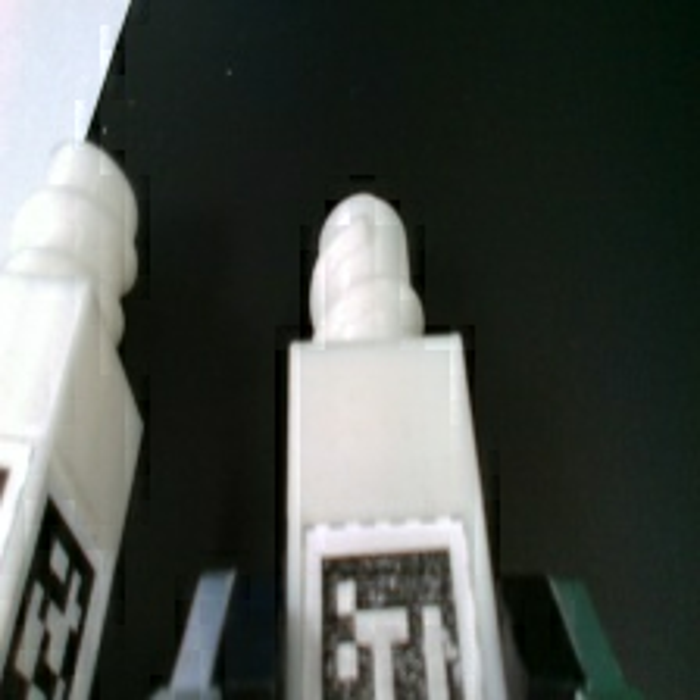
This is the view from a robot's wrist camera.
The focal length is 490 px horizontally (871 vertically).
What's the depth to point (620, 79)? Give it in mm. 154 millimetres
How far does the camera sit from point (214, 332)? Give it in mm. 118 millimetres
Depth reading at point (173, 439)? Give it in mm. 108 millimetres
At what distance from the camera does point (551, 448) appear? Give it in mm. 111 millimetres
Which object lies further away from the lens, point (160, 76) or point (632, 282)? Point (160, 76)
